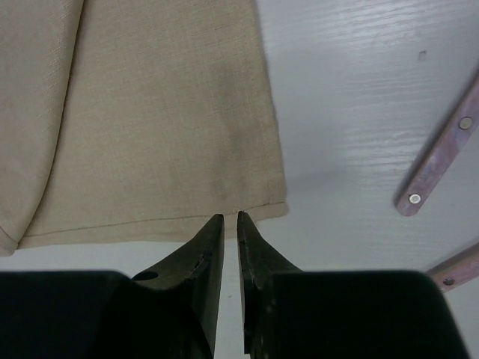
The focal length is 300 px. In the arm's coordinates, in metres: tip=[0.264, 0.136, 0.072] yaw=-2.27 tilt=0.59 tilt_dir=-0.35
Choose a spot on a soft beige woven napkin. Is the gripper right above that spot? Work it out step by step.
Soft beige woven napkin: at (168, 142)
Spot straight below the gripper: (249, 188)
Error right in the picture ≈ -0.053 m
Error up in the picture ≈ 0.029 m
Picture right, in the arm's axes = (cos(yaw), sin(yaw)) = (cos(-2.27), sin(-2.27)) = (-0.644, -0.765)
Picture up, in the arm's axes = (-sin(yaw), cos(yaw)) = (0.765, -0.644)
Move = error right × picture right + error up × picture up = -0.053 × (-0.644, -0.765) + 0.029 × (0.765, -0.644) = (0.056, 0.022) m
Target = tip + move = (0.264, 0.136) + (0.056, 0.022) = (0.320, 0.158) m
Length of the move = √(0.056² + 0.022²) = 0.060 m
Lined up (within 0.02 m)? 0.060 ≥ 0.02, so no
